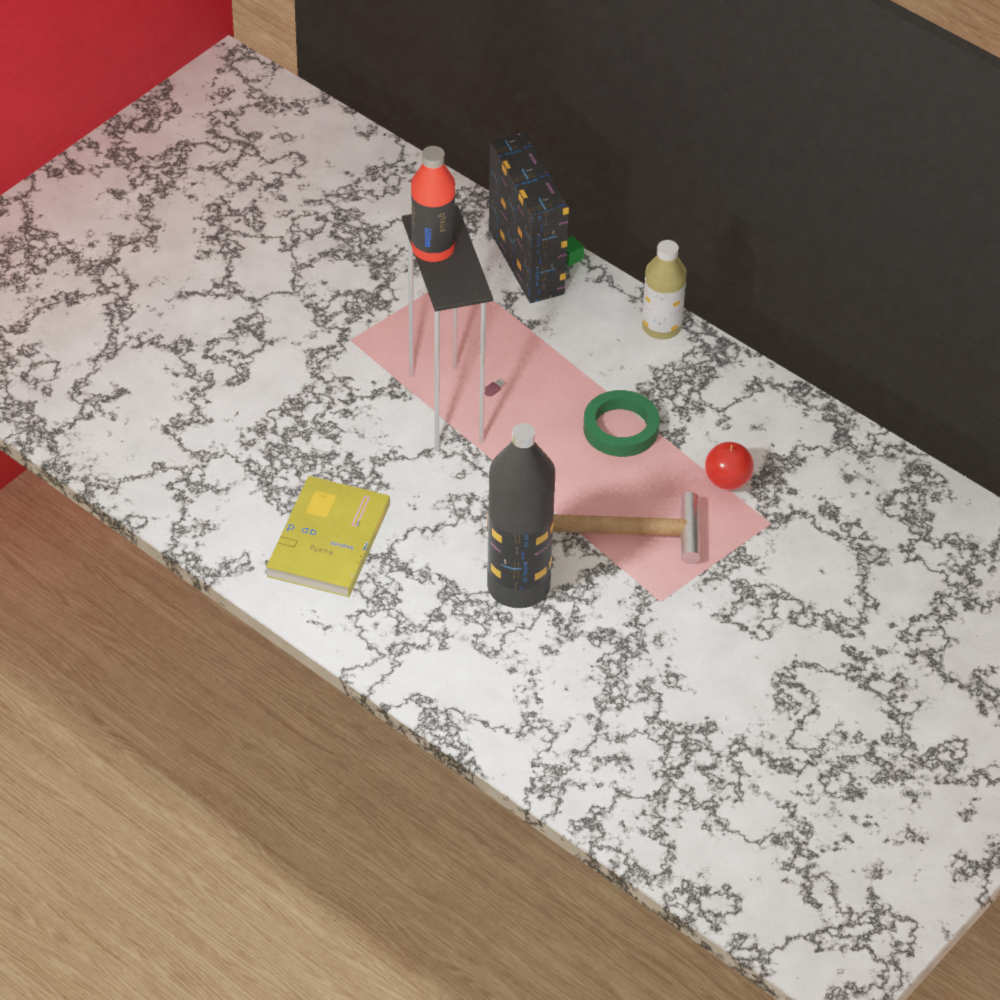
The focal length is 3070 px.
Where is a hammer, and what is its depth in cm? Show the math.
Pixel: (643, 526)
Endpoints: (553, 528), (699, 528)
Size in pixels = 699 − 553 = 146 px
True size ≈ 20.3 cm
Distance = focal length × true size ÷ size in pixels = 3070 × 20.3 ÷ 146 = 426.9 cm
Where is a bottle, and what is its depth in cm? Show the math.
Pixel: (664, 293)
Endpoints: (644, 288), (684, 291)
Size in pixels = √((684 − 644)² + (291 − 288)²) = 40 px
True size ≈ 5.8 cm
Distance = focal length × true size ÷ size in pixels = 3070 × 5.8 ÷ 40 = 445.1 cm
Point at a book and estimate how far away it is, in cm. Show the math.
Pixel: (328, 536)
Endpoints: (288, 518), (367, 553)
Size in pixels = √((367 − 288)² + (553 − 518)²) = 86 px
True size ≈ 12.7 cm
Distance = focal length × true size ÷ size in pixels = 3070 × 12.7 ÷ 86 = 453.4 cm
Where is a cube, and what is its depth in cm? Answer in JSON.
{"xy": [574, 251], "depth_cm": 461.9}
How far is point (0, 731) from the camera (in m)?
4.803
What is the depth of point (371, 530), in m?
4.257
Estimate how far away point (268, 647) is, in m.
4.921
